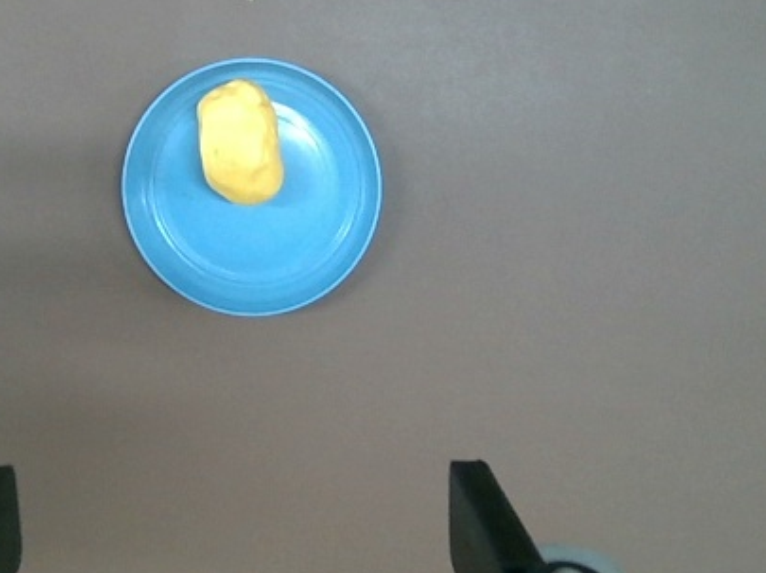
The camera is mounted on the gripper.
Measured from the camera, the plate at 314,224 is 57 centimetres away.
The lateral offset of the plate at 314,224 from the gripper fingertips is 4 centimetres right.
